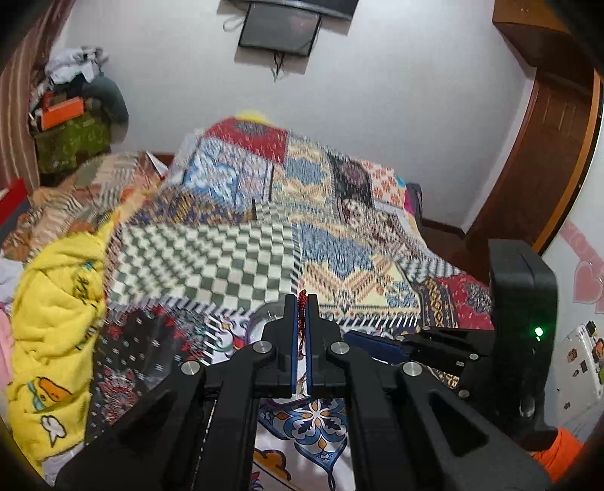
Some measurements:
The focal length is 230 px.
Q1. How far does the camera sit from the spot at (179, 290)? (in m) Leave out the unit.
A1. 0.205

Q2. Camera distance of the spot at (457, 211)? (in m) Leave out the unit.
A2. 1.830

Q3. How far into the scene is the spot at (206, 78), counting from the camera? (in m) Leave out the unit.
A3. 0.998

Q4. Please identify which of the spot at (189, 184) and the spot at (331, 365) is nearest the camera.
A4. spot at (331, 365)

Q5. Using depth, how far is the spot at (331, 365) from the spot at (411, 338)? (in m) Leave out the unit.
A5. 0.112

